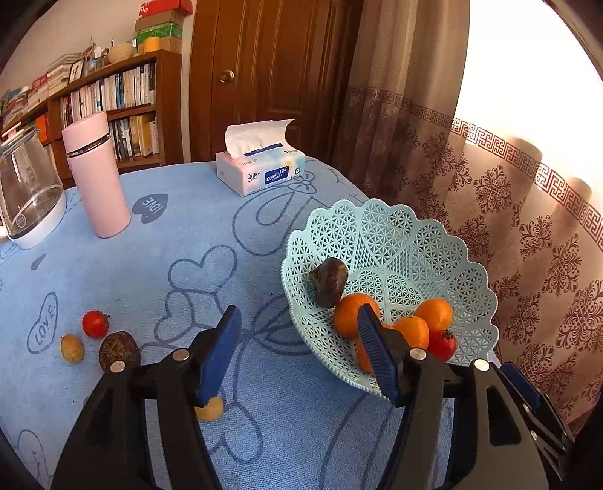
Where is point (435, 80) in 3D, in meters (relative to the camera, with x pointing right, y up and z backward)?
(0.463, 0.572, -0.529)

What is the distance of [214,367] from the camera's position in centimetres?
7.6

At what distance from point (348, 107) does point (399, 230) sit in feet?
2.729

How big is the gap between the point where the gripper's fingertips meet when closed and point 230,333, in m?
0.046

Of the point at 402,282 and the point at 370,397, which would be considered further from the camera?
the point at 402,282

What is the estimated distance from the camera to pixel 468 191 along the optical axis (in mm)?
472

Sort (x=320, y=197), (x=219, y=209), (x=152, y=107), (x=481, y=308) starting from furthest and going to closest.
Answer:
(x=152, y=107), (x=320, y=197), (x=219, y=209), (x=481, y=308)

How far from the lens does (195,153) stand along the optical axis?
43.74 inches

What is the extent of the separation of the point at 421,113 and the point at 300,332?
84.2 centimetres

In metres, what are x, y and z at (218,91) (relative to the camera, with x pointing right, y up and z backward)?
(-0.402, 0.786, -0.908)

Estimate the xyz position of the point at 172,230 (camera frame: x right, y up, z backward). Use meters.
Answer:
(-0.158, 0.022, -0.257)

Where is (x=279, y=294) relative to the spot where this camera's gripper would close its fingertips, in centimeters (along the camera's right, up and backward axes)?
(-1.8, -0.9, -8.5)

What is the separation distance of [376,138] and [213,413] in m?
0.888

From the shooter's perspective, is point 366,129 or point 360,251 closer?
point 360,251

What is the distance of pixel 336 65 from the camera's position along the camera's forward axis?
886 mm

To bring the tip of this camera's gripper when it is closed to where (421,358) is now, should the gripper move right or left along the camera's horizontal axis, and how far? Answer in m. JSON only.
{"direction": "right", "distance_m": 0.045}

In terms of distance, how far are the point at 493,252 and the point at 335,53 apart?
43.69 inches

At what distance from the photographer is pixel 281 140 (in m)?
0.372

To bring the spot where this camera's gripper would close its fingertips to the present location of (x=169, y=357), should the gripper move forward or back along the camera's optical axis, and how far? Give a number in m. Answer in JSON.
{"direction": "back", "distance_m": 0.061}

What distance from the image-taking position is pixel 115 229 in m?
0.237

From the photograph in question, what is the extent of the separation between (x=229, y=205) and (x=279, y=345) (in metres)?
0.207

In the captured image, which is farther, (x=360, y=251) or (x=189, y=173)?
(x=189, y=173)

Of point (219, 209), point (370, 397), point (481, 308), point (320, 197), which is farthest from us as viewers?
point (320, 197)

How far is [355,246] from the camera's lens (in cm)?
25.5

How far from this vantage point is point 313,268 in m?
0.217

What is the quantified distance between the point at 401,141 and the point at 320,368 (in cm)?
84.8

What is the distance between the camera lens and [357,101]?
2.531ft
